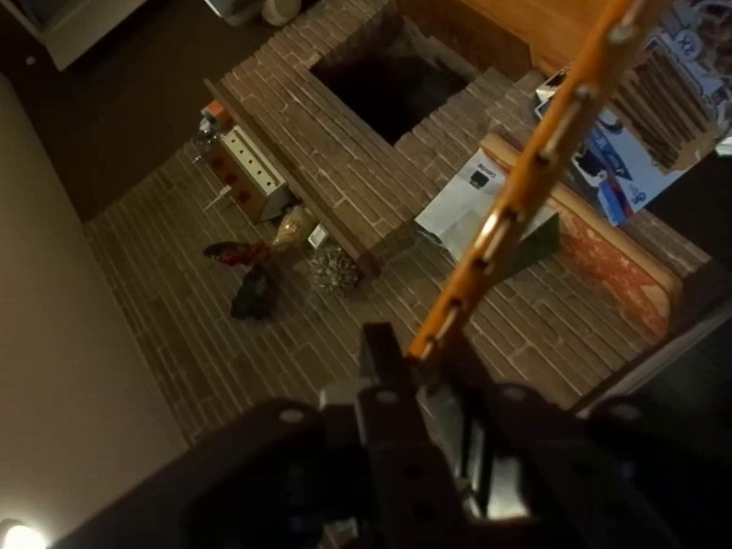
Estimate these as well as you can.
### Tell me how far into the scene point (141,130) sits, measured from the camera.
436 cm

### distance from camera to point (623,325)?
305 cm

### How far away does point (320,93) sit from the point where this was shot?
385 cm

### Need depth of point (183,219) from the camera.
398 cm

### Report the depth value at point (178,190).
407 cm

### Depth reading at point (334,160)?
362 cm

### Calculate the distance from point (178,190) to point (623,325).
258 cm

